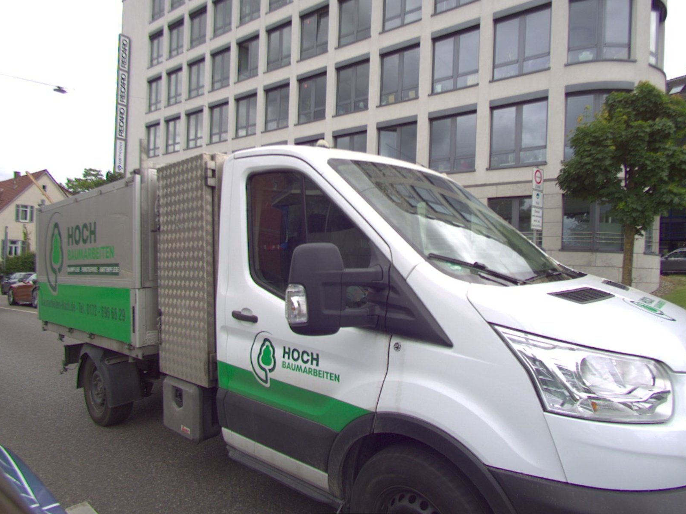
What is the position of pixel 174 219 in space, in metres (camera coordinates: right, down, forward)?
(-1.23, -0.27, 3.17)

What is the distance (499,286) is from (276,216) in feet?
4.80

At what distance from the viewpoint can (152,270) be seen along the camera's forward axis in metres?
3.14

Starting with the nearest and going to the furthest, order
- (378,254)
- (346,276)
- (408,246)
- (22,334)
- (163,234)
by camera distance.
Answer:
(346,276) < (378,254) < (163,234) < (408,246) < (22,334)

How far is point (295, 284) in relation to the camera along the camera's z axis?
389cm

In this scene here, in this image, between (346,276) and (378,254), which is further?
(378,254)

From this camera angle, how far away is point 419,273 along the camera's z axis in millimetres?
2565

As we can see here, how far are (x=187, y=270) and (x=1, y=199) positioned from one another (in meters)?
60.9

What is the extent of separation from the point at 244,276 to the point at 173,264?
20.6 inches

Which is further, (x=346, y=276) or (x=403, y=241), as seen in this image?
(x=403, y=241)

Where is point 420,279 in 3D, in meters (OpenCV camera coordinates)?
(0.45, 0.13, 2.44)

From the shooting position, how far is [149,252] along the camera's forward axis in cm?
323

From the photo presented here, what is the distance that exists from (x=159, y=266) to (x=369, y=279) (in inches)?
63.7

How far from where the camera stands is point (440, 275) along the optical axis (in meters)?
2.86

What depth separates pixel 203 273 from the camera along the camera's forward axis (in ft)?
9.76

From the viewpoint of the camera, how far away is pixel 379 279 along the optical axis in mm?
2533

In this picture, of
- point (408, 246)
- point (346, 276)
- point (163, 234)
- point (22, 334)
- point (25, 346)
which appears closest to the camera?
point (346, 276)

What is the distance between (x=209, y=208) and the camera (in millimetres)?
2551

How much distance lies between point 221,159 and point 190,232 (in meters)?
0.53

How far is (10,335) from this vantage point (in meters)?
9.35

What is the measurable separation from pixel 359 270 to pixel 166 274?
1.47m

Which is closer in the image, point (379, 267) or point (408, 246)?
point (379, 267)

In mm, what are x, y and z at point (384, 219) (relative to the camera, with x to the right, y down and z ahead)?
(374, -326, 3766)
